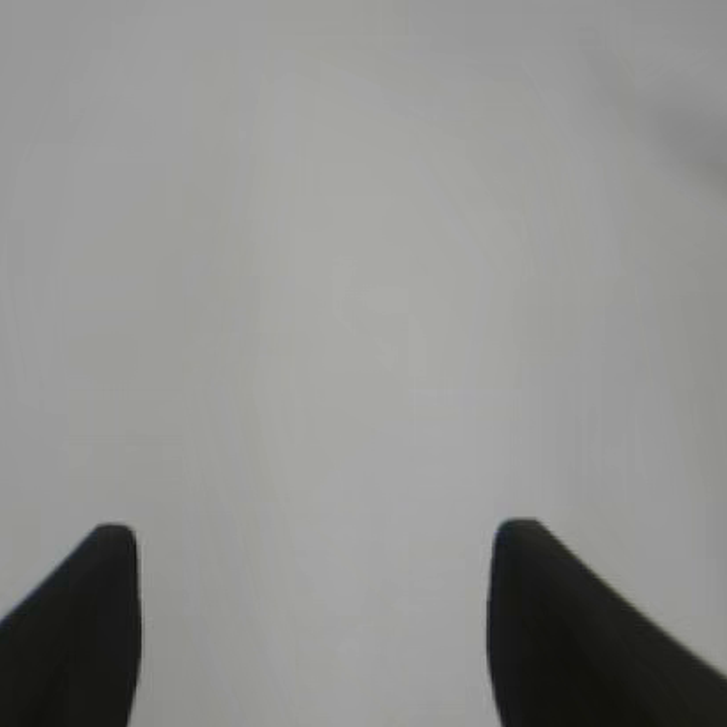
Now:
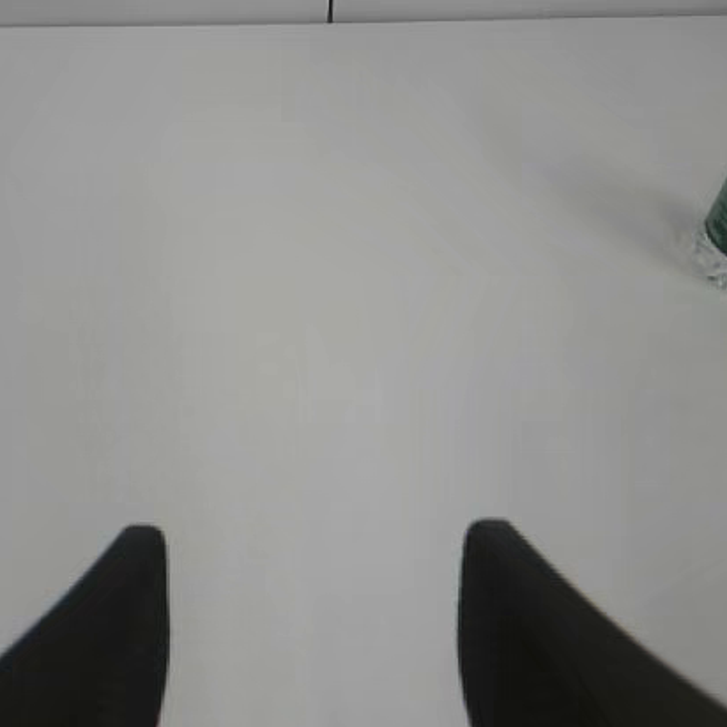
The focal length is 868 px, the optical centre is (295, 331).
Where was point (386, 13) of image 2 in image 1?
out of view
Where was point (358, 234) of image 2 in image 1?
[447, 181]
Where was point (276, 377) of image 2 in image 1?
[361, 330]
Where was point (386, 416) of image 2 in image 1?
[468, 375]
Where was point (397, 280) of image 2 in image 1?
[485, 232]
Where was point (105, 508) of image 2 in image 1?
[196, 454]
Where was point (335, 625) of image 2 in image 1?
[411, 579]
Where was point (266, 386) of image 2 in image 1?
[350, 339]
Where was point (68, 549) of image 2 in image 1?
[162, 491]
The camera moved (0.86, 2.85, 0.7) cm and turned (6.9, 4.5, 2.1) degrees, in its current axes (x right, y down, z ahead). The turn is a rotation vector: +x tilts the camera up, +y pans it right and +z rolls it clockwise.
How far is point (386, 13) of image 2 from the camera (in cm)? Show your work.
Same point in image 1: out of view, so can't triangulate
Depth ≈ 66.3 cm
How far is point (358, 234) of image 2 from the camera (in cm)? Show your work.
Same point in image 1: (447, 181)
Lens distortion: small
Without the rotation = (447, 181) rotated by (-6.9, -4.5, -2.1) degrees = (372, 284)
Shift in y = 284 − 234 = 50 px
Pixels from centre = 284 − 331 = -47 px
Depth = (focal length × move down − pixels from centre × move ahead) ÷ shift = (868 × 2.85 − (-47) × 0.7) ÷ 50 = (2473.8 − (-32.9)) ÷ 50 = 2506.7 ÷ 50 = 50.1 cm
